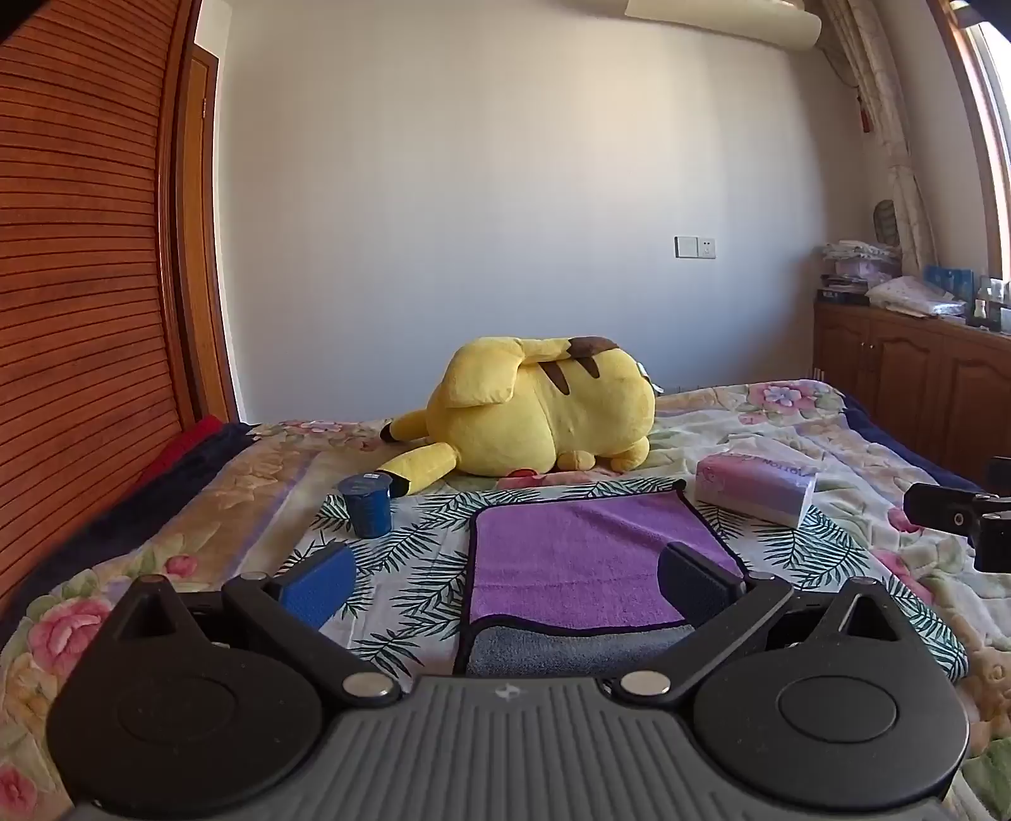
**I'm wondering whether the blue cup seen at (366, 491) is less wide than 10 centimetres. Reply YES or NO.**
YES.

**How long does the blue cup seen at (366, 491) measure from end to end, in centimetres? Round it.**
That's around 8 centimetres.

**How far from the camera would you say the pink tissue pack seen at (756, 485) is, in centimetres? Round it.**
The pink tissue pack seen at (756, 485) sits about 52 centimetres away.

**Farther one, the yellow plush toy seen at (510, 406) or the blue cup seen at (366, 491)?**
The yellow plush toy is further away.

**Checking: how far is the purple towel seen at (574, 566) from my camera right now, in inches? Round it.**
The purple towel seen at (574, 566) sits about 18 inches away.

